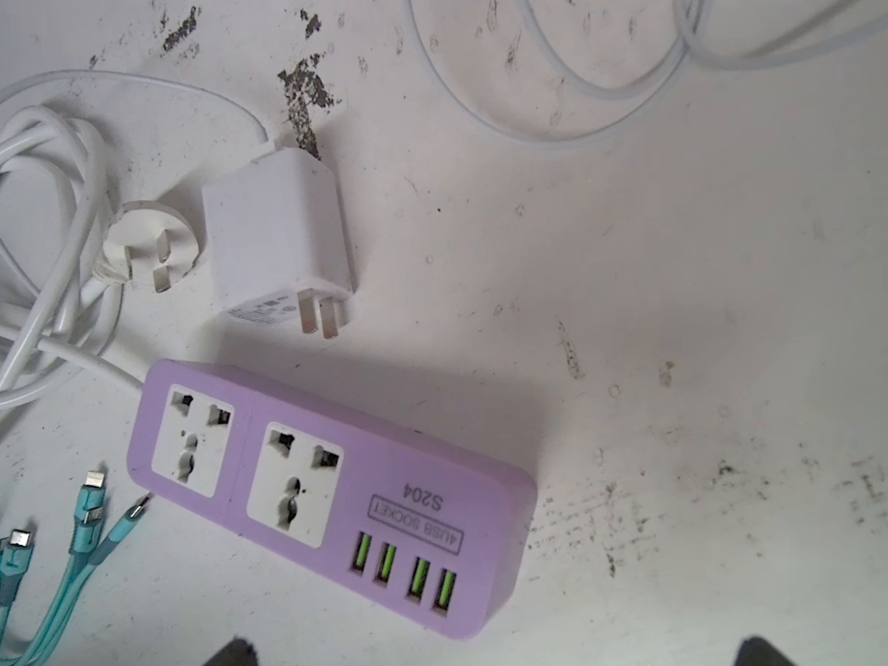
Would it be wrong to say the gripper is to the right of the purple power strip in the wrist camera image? no
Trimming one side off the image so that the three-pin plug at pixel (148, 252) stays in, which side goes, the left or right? right
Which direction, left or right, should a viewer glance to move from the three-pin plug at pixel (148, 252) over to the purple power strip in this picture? right
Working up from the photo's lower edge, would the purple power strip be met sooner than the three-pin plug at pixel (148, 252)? yes
